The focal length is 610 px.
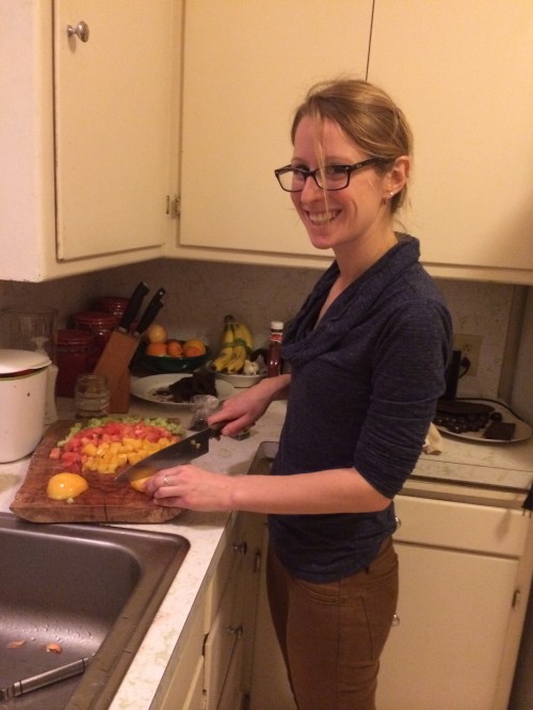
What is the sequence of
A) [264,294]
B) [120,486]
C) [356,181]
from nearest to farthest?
[356,181], [120,486], [264,294]

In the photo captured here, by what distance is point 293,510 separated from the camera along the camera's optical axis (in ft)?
2.97

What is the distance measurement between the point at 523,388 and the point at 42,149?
1.36 meters

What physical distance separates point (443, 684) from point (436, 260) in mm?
1036

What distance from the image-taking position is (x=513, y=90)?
137 centimetres

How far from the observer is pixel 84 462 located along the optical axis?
3.50ft

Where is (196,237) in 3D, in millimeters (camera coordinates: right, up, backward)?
(-176, 297, -1550)

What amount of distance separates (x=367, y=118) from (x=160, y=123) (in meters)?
0.73

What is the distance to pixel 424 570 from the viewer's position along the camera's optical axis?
1450 mm

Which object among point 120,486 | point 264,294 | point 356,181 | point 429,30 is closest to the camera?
point 356,181

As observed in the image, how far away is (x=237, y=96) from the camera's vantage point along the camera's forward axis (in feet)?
4.79

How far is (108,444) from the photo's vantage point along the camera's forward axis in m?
1.10

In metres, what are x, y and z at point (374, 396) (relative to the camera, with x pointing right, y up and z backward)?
(0.15, -0.06, -0.83)

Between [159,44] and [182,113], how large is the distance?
0.17m

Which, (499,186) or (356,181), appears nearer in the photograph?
(356,181)

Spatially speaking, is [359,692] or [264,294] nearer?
[359,692]

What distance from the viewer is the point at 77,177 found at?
1.03 meters

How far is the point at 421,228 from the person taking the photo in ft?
4.81

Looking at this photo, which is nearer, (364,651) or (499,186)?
(364,651)

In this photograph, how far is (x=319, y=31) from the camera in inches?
55.1

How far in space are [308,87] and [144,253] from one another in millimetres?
539

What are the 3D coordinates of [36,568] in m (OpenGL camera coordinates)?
(-0.36, -0.34, -0.97)

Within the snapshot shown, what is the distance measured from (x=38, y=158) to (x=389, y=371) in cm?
60
